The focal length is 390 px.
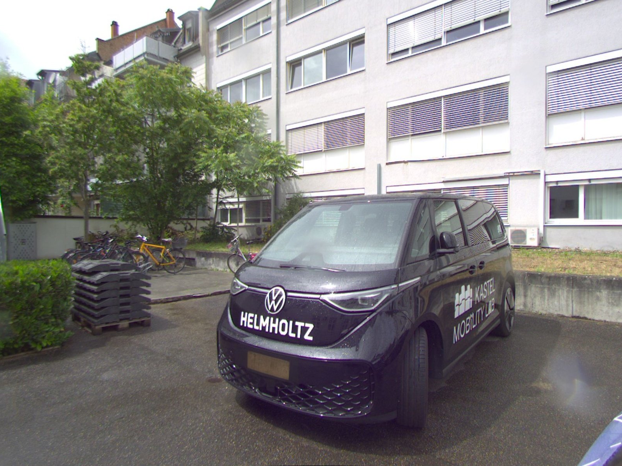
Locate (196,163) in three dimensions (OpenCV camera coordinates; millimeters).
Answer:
(-4227, -2484, 14337)

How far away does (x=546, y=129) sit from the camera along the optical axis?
437 inches

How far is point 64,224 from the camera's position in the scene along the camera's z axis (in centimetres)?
1643

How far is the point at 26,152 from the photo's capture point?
15.0 meters

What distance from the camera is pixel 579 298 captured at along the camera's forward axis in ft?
20.4

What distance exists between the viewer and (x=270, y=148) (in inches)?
585

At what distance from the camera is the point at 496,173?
11961 millimetres

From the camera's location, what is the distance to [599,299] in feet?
19.8

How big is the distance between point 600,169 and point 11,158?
19515 millimetres

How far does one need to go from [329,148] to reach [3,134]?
12692 mm

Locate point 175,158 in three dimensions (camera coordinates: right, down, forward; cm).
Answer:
(-500, -267, 1432)

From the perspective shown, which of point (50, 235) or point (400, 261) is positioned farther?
point (50, 235)

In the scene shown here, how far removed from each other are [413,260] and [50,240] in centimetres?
1744

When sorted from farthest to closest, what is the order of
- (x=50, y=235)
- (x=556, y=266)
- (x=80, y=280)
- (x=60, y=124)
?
(x=50, y=235), (x=60, y=124), (x=556, y=266), (x=80, y=280)

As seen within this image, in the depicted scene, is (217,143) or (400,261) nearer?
(400,261)

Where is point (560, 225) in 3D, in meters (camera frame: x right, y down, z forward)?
(7.16, -0.20, 10.97)

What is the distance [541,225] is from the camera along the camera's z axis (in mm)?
11254

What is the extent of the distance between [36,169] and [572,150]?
762 inches

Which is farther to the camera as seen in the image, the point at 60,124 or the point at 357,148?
the point at 357,148

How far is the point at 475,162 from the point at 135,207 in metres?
12.8

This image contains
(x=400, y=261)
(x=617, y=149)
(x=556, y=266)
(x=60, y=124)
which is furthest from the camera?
(x=60, y=124)

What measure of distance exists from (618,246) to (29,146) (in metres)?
20.2

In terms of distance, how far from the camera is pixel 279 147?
1522 centimetres
